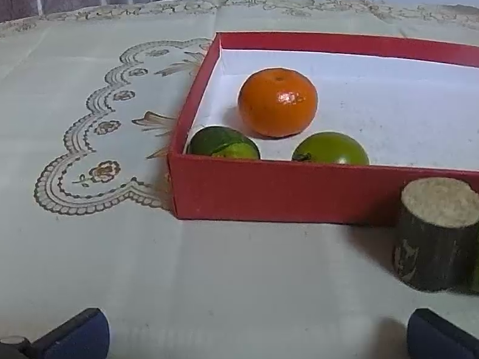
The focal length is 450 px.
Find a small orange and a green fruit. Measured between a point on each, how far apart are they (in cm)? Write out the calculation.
Small orange: at (276, 99), depth ~ 24.4 cm
Green fruit: at (327, 146), depth ~ 19.5 cm
Offset across the image ~ 3.8 cm
Depth offset = 24.4 - 19.5 = 4.9 cm
Distance = sqrt(offset across the image**2 + depth offset**2) = sqrt(3.8**2 + 4.9**2) = 6.2 cm
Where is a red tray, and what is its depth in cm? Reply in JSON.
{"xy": [455, 104], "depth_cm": 30.9}
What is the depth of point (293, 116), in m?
0.249
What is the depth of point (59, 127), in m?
0.281
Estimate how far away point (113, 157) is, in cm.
25.0
